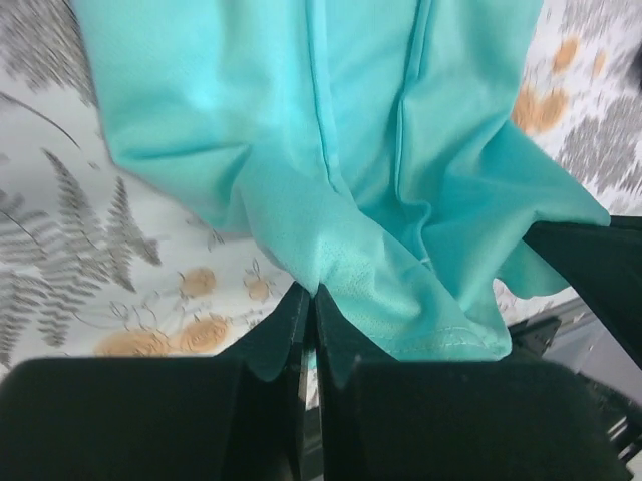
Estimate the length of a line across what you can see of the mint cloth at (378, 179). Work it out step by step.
Actual size ~ 19.6 cm
Edges: (144, 179), (573, 179)
Size in pixels = 573 - 144 = 429 px
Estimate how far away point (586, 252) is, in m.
0.165
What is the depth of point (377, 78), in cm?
20.5
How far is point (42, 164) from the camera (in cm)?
15.4
